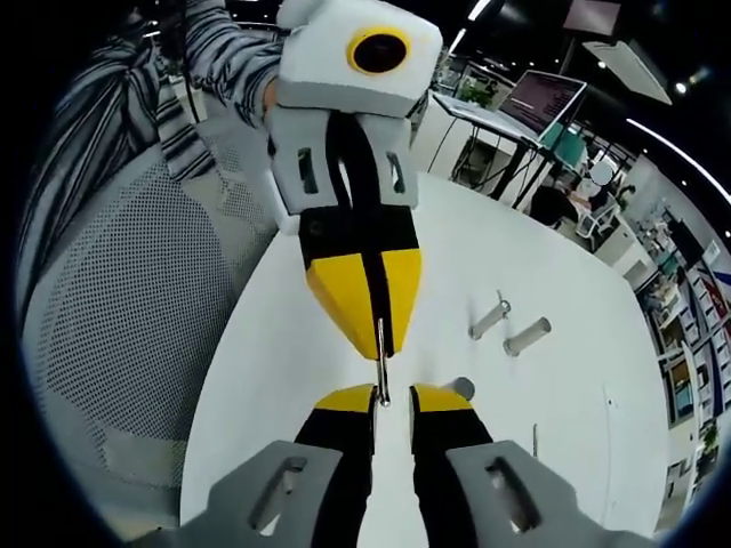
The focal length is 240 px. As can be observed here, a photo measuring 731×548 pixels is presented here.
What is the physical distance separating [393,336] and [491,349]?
207 mm

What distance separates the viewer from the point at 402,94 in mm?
98

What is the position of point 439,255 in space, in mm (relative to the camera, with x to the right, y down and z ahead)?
(83, -34, 333)

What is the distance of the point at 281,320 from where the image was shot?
217mm

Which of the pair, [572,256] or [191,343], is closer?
[191,343]

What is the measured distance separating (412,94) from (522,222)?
20.13 inches

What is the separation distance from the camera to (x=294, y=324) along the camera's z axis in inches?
8.60

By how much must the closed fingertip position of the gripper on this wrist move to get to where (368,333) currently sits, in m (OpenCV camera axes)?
(-0.009, -0.040, -0.028)

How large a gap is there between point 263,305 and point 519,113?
789 mm

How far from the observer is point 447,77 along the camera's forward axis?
2.755 metres

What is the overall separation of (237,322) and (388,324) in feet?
0.573

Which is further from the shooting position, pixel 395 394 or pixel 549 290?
pixel 549 290

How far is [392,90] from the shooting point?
0.094 m

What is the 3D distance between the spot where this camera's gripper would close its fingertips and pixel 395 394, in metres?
0.088

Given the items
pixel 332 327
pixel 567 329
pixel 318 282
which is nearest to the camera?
pixel 318 282

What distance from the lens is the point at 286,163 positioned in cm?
9.1

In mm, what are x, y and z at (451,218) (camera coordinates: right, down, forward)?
(125, -107, 404)

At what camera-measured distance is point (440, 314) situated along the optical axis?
270 mm

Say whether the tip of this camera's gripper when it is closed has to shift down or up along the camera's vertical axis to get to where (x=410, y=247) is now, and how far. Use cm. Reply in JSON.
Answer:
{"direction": "up", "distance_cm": 7.7}

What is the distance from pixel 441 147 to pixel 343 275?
205.8 centimetres

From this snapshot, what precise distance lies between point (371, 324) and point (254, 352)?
152mm

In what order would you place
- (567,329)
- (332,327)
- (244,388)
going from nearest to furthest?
1. (244,388)
2. (332,327)
3. (567,329)

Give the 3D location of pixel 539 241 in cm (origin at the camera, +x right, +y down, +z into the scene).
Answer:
(36.7, -8.8, 46.7)

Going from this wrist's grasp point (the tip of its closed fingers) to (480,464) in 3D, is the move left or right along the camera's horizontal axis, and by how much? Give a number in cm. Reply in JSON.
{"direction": "right", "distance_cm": 2.3}

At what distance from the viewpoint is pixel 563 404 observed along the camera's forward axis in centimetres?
22.5

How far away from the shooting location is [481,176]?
214.8 cm

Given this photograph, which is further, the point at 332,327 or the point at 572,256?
the point at 572,256
